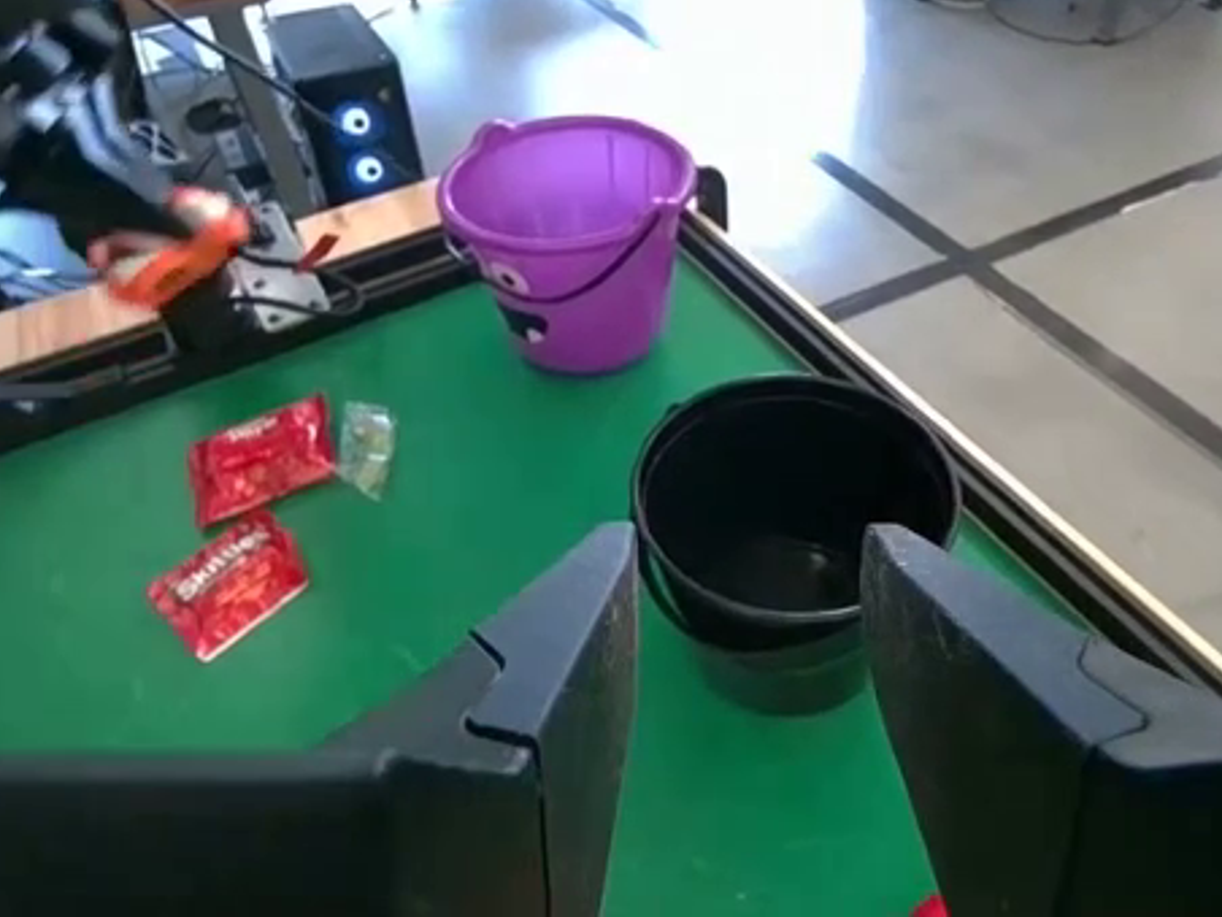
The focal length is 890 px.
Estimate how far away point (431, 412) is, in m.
0.61
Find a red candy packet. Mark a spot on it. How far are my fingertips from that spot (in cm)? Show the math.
Where the fingertips would meet: at (775, 577), depth ~ 10.9 cm
Red candy packet: at (255, 461), depth ~ 56.7 cm
Ahead = object depth - fingertip depth = 56.7 - 10.9 = 45.8 cm
Right of the fingertips ~ -29.1 cm
Down from the fingertips ~ 0.4 cm
Total distance = sqrt(ahead**2 + right**2 + down**2) = sqrt(45.8**2 + (-29.1)**2 + 0.4**2) = 54.3 cm
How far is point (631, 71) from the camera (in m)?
3.04
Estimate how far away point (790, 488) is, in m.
0.49
